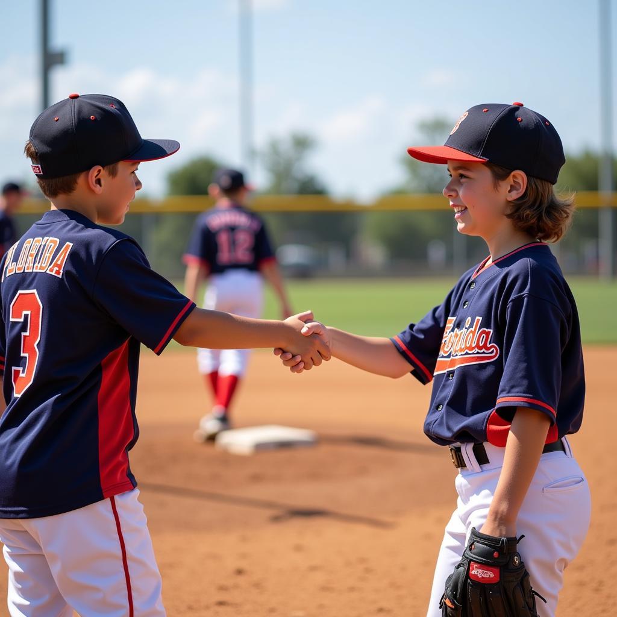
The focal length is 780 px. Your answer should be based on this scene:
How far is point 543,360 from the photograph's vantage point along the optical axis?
6.14 ft

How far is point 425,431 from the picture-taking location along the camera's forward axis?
2211 mm

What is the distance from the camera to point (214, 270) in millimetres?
6582

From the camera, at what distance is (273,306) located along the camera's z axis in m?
16.9

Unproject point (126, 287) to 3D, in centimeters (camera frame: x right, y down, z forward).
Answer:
(-45, -5, 192)

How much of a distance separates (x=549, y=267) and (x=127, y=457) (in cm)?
121

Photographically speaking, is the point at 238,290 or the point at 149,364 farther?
the point at 149,364

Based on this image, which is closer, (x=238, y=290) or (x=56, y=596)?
(x=56, y=596)

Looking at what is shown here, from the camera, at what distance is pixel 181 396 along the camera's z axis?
8094mm

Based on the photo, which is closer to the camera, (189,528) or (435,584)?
(435,584)

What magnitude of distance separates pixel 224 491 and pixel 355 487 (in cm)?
82

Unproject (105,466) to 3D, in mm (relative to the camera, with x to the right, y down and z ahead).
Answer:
(-513, 397, 1970)

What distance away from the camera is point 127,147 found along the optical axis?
6.93ft

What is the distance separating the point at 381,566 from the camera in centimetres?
361

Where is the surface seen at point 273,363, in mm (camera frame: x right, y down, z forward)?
(-463, 736, 10438)

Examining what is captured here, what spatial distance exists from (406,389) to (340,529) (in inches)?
169

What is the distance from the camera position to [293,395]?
812 cm

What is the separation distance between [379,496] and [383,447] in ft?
3.84

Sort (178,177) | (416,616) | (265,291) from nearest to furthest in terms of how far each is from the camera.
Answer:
(416,616)
(265,291)
(178,177)

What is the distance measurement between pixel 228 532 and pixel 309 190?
49.7m

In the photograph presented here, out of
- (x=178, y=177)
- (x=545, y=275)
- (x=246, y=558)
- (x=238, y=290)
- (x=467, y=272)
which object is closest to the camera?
(x=545, y=275)

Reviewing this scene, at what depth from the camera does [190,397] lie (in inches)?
317

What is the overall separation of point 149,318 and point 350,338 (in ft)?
2.76
